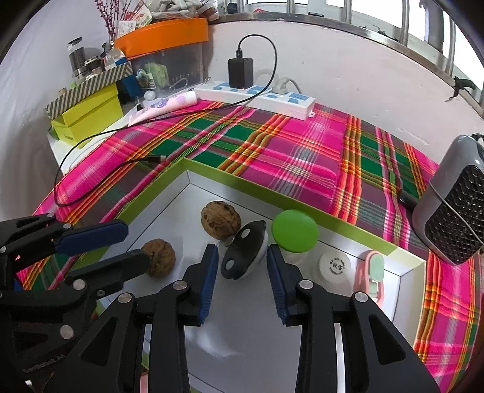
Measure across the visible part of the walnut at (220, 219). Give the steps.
True size ~ 2.7 cm
Edge pixels: (205, 230), (234, 209)
Size in the image = sqrt((234 - 205)**2 + (230 - 209)**2) = 36 px
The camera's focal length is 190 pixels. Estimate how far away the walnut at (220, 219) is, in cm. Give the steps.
Depth = focal length * true size / size in the image = 190 * 2.7 / 36 = 14.2 cm
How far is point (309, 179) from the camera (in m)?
0.195
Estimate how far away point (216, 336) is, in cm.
10.3
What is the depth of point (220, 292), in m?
0.124
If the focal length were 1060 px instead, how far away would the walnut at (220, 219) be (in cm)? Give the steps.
Depth = focal length * true size / size in the image = 1060 * 2.7 / 36 = 79.5 cm
